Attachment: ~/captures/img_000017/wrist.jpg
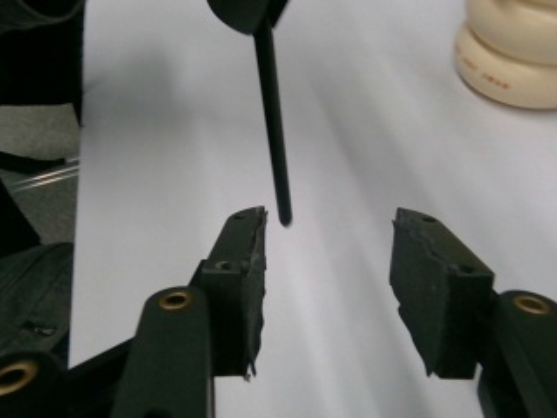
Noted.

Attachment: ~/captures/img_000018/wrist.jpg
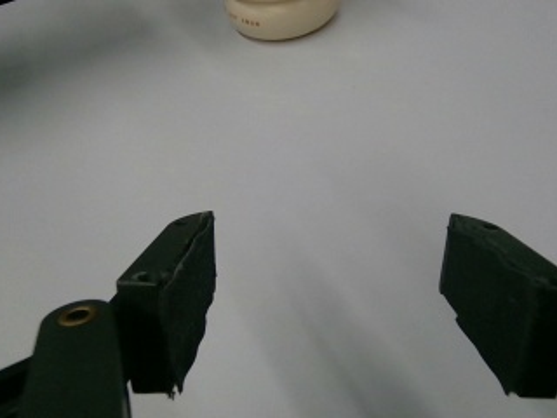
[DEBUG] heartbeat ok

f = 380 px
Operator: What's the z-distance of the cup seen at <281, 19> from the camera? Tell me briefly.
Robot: About 30.5 centimeters.
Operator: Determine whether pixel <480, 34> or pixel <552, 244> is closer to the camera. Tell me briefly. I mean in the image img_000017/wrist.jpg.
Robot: Pixel <552, 244>, I think.
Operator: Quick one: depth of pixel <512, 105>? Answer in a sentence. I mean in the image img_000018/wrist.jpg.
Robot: The depth is 23.6 centimeters.
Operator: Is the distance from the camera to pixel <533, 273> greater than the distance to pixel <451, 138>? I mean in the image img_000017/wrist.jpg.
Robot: no
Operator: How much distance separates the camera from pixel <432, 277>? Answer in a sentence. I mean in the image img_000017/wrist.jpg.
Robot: The depth is 7.7 centimeters.
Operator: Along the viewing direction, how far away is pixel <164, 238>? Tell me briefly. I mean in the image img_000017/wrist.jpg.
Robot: 22.5 centimeters from the camera.
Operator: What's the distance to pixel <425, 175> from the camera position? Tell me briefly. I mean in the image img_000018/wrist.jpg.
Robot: Somewhere near 21.5 centimeters.
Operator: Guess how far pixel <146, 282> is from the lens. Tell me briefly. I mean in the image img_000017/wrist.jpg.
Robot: Around 21.0 centimeters.
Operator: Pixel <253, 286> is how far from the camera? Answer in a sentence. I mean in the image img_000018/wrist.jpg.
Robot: The depth is 19.1 centimeters.
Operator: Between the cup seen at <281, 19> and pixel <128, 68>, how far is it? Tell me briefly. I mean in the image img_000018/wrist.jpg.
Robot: Around 14.2 centimeters, point to point.
